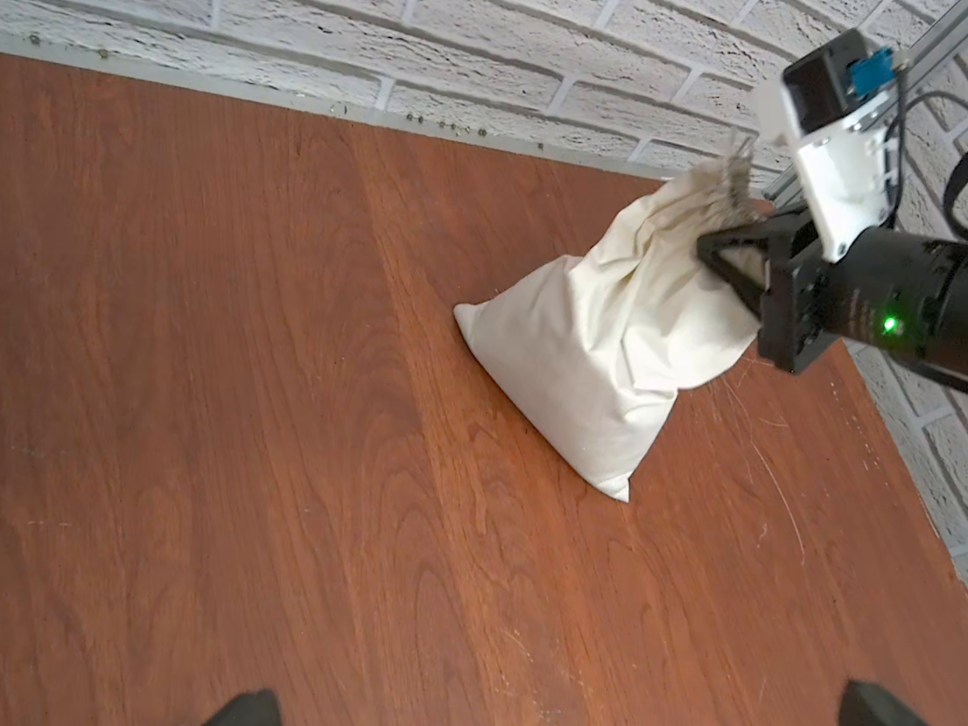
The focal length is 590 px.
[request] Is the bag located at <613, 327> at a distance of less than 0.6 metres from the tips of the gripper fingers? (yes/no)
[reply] yes
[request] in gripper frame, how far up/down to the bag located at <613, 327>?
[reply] 0.057 metres down
